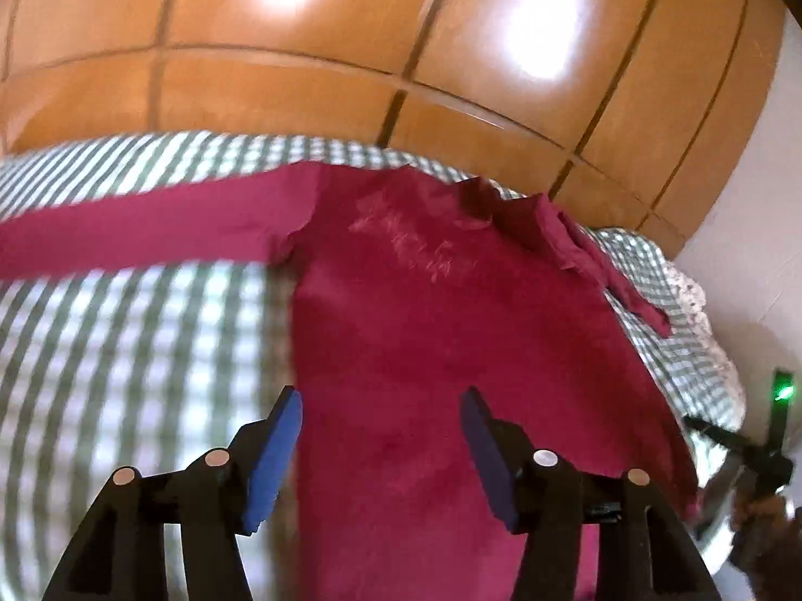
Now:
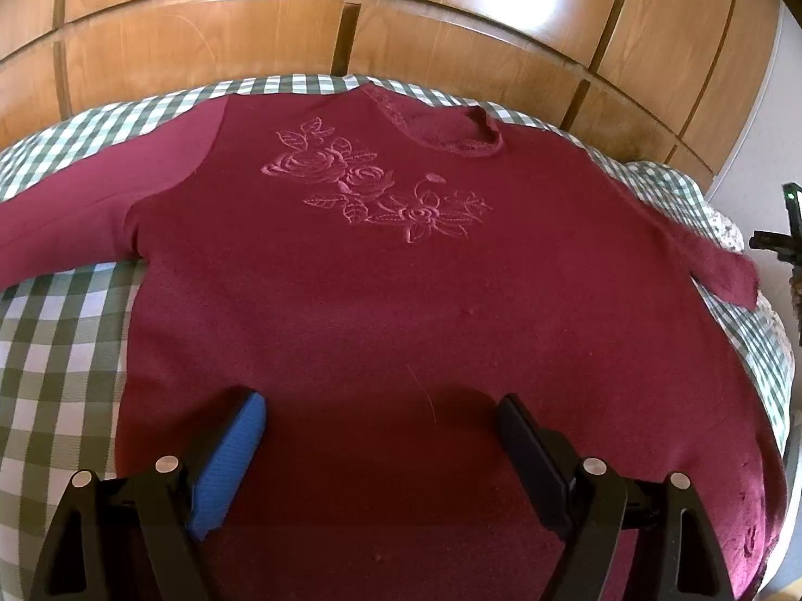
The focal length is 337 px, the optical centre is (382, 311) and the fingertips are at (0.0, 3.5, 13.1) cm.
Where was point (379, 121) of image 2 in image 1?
[417, 202]
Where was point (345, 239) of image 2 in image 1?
[396, 281]
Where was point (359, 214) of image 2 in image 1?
[405, 265]
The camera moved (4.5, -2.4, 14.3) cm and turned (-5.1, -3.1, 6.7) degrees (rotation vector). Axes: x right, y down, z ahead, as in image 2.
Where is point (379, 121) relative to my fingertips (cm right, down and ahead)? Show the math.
Match in image 1: (417, 202)
Lens distortion: too large to triangulate
Depth by eye ~ 21.7 cm
Right of the camera ~ -0.2 cm
Down from the camera ~ -13.9 cm
Offset = (right, down, depth) - fingertips = (-0.2, -13.9, 21.7) - (0.0, 3.5, 13.1) = (-0.2, -17.4, 8.6) cm
Between the fingers? no
